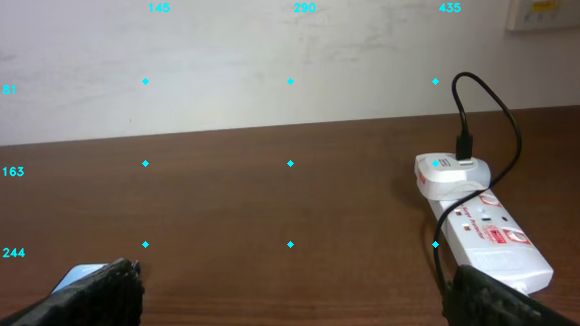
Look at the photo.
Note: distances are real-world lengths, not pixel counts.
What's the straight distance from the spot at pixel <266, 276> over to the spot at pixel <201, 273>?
0.066 metres

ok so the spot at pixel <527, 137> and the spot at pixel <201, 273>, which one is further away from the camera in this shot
The spot at pixel <527, 137>

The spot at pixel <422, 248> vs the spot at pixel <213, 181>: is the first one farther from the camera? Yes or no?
No

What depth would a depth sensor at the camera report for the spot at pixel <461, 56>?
0.545 metres

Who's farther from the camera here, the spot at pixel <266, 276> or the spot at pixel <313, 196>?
The spot at pixel <313, 196>

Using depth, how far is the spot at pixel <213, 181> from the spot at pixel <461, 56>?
0.457 metres

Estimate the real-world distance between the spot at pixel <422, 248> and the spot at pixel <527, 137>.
0.312 metres

